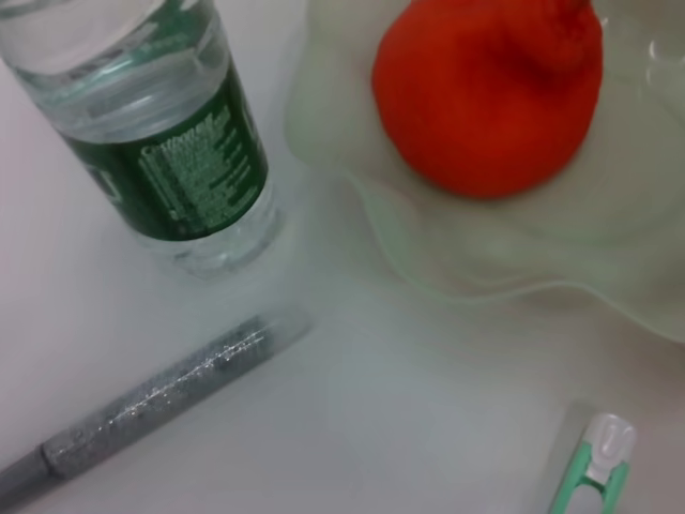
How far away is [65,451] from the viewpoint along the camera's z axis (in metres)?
0.212

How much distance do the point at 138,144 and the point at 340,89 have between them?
0.083 meters

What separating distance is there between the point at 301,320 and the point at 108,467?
3.18 inches

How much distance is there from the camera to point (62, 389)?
0.236 m

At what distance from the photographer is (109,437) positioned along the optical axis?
8.50 inches

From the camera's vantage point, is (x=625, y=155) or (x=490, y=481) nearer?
(x=490, y=481)

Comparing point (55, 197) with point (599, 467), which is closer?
point (599, 467)

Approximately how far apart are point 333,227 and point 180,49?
0.104m

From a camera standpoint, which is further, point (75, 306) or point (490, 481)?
point (75, 306)

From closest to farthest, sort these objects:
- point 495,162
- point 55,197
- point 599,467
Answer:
point 599,467
point 495,162
point 55,197

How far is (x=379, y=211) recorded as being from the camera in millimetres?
256

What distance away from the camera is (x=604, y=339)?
223 millimetres

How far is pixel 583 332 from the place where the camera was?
8.86 inches

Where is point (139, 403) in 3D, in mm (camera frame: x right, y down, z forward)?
(-70, 48, 218)

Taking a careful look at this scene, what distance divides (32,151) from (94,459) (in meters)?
0.154

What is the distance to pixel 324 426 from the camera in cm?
21.8

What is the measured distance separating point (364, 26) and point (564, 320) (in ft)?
0.438

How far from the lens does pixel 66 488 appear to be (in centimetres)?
21.7

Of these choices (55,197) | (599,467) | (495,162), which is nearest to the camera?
(599,467)

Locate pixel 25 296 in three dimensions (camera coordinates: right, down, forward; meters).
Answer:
(-0.128, 0.015, 0.258)

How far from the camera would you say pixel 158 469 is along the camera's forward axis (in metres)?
0.217

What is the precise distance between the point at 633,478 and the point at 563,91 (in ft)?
0.417

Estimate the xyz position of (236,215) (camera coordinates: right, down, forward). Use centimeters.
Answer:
(-4.0, -1.5, 22.7)
